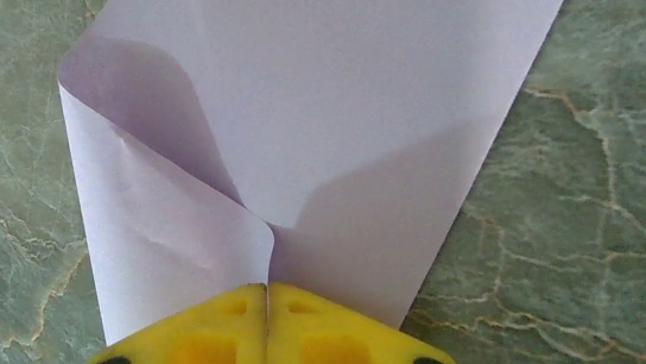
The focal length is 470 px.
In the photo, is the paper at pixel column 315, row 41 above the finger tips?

Yes.

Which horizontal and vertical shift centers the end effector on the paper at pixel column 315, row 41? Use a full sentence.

The planar move that aligns the end effector with the paper is 0.8 cm to the right and 4.8 cm up.

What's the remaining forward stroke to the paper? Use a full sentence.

The fingertips would draw even with the paper after a forward move of 2.3 cm.

